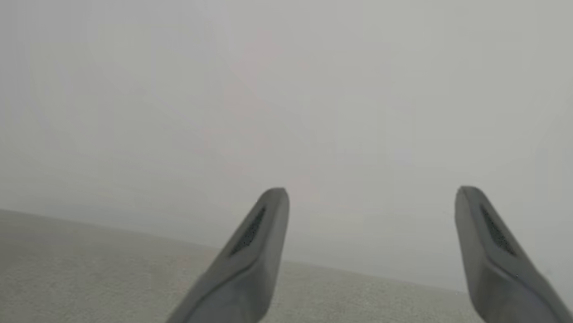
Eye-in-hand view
<question>Tell me: pixel (423, 23) or pixel (412, 203), which is nearer the camera?</question>
<answer>Between pixel (423, 23) and pixel (412, 203), the one closer to the camera is pixel (423, 23).</answer>
<question>I want to know how far pixel (441, 3) is from the camera.</question>
<answer>Pixel (441, 3) is at a depth of 17.7 in.</answer>
<question>So which is further, pixel (182, 207) or pixel (167, 247)?</question>
<answer>Comparing pixel (182, 207) with pixel (167, 247), the object at greater depth is pixel (182, 207).</answer>
<question>how far pixel (412, 203) from pixel (342, 69)</question>
<answer>Going straight from pixel (412, 203) to pixel (342, 69) covers 8.0 in.</answer>
<question>What distance separates pixel (400, 172) from the camera?</question>
<answer>The depth of pixel (400, 172) is 21.1 in.</answer>
<question>how far away is pixel (342, 69) from the camera in this shot</question>
<answer>In camera coordinates, pixel (342, 69) has a depth of 20.3 in.</answer>
